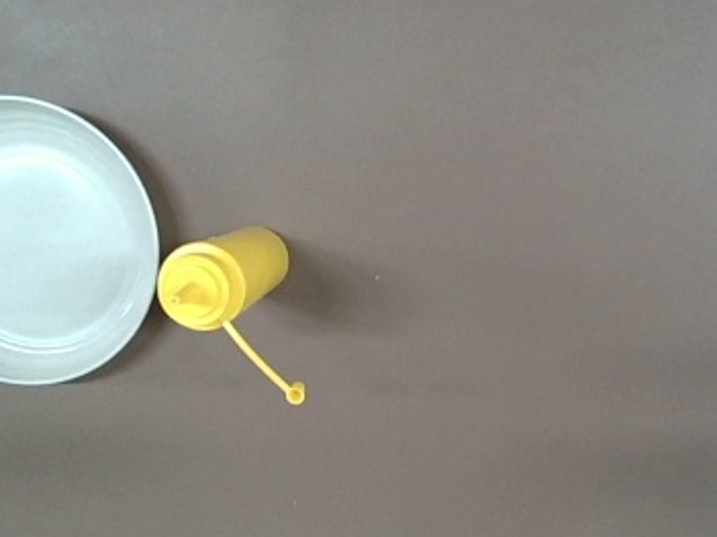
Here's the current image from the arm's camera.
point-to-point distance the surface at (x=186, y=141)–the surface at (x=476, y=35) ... 0.210 m
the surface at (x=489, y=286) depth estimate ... 0.551 m
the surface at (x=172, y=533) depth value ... 0.602 m
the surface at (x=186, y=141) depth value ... 0.561 m
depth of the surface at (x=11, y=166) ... 0.570 m
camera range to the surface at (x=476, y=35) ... 0.531 m
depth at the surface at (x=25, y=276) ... 0.581 m
